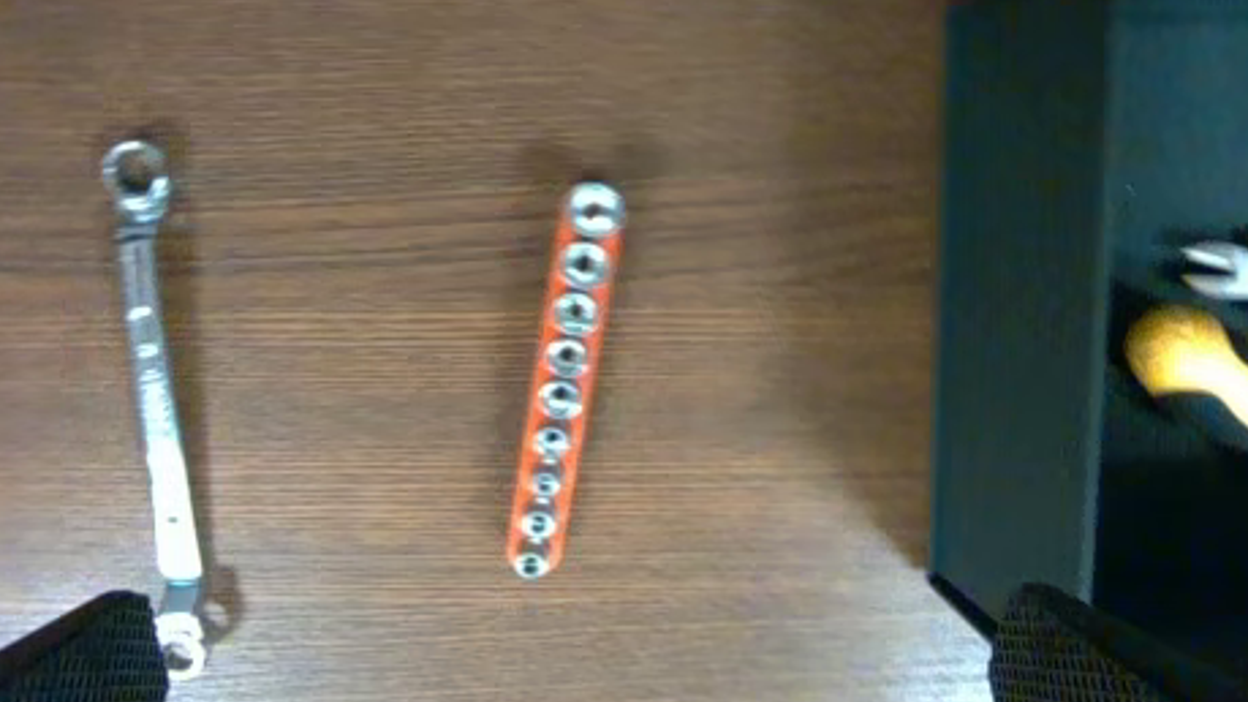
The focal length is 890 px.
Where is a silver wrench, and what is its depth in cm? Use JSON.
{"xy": [137, 180], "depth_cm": 27.2}
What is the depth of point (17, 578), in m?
0.282
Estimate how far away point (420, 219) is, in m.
0.274
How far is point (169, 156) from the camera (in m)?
0.271
